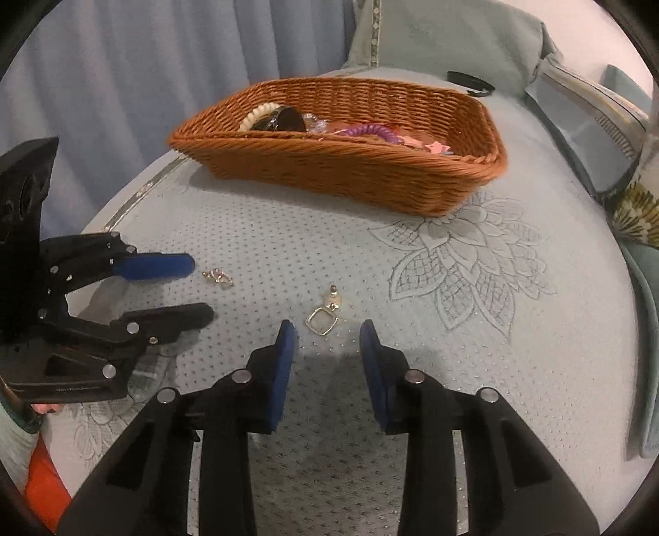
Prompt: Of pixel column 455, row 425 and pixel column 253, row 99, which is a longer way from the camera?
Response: pixel column 253, row 99

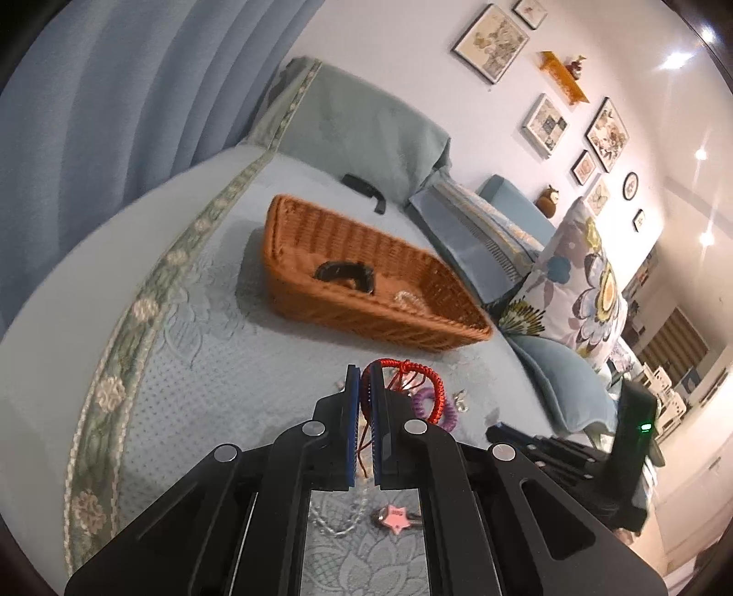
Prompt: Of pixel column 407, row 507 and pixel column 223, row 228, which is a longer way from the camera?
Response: pixel column 223, row 228

